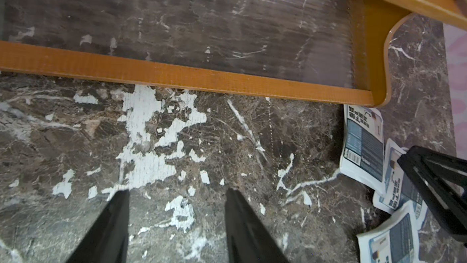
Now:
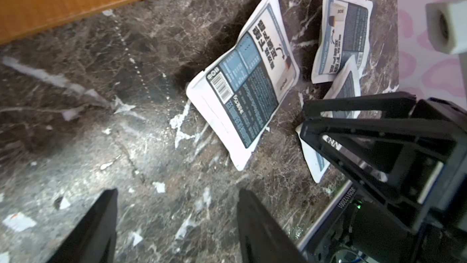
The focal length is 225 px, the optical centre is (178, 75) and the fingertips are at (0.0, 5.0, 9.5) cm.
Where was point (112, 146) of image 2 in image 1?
[249, 166]
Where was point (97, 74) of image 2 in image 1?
[255, 124]
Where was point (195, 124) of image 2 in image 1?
[290, 182]
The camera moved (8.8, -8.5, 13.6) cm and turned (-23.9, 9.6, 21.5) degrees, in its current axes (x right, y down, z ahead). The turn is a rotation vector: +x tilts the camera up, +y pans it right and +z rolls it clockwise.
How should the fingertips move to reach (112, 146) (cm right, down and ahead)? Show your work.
Same point in image 1: (249, 166)
Lens distortion: small
Without the rotation = (249, 166) rotated by (23.9, -9.6, -21.5) degrees = (216, 46)
Shift in x = 216 - 112 = 104 px
Pixels from centre = 216 - 178 = 38 px
Depth = (focal length * move right - pixels from centre * move ahead) / shift = (225 * 8.8 - 38 * 13.6) / 104 = (1980 - 516.8) / 104 = 1463.2 / 104 = 14.1 cm
Right of the camera: about -4.1 cm
Down from the camera: about 4.2 cm
From the fingertips = (right, down, depth) - fingertips = (-4.1, 4.2, 14.1) - (0.0, 5.0, 9.5) = (-4.1, -0.8, 4.6) cm
Would closing now pinch that exact spot? no
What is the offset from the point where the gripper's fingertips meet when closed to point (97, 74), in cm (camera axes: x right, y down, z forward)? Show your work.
Same point in image 1: (255, 124)
Lens distortion: small
Without the rotation = (255, 124) rotated by (23.9, -9.6, -21.5) degrees = (211, 6)
Shift in x = 211 - 97 = 114 px
Pixels from centre = 211 - 178 = 33 px
Depth = (focal length * move right - pixels from centre * move ahead) / shift = (225 * 8.8 - 33 * 13.6) / 114 = (1980 - 448.8) / 114 = 1531.2 / 114 = 13.4 cm
Right of the camera = (x - centre x) * depth / focal length = (97 - 178) * 13.4 / 225 = -4.8 cm
Down from the camera = (y - centre y) * depth / focal length = (74 - 75) * 13.4 / 225 = -0.1 cm
From the fingertips = (right, down, depth) - fingertips = (-4.8, -0.1, 13.4) - (0.0, 5.0, 9.5) = (-4.8, -5.1, 3.9) cm
Would closing now pinch that exact spot? no
